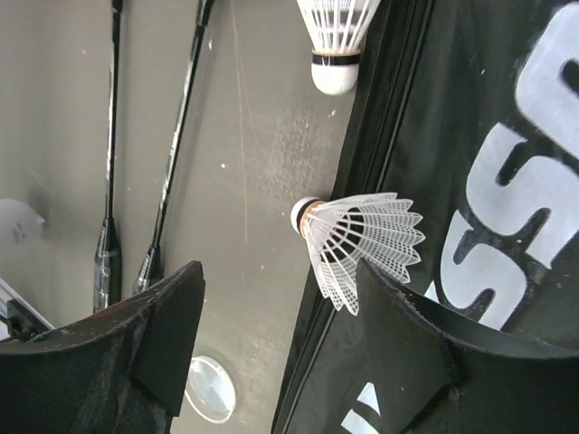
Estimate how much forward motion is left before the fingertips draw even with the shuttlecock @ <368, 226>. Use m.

0.039 m.

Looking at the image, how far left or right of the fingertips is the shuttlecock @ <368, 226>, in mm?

46 mm right.

